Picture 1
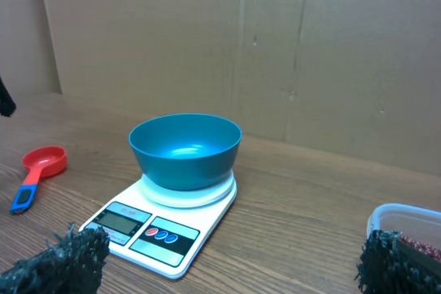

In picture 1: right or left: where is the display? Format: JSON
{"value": "left"}
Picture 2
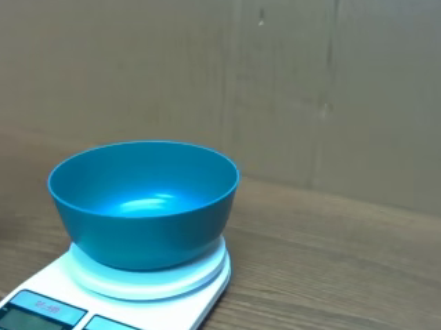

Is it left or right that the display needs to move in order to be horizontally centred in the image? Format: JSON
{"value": "right"}
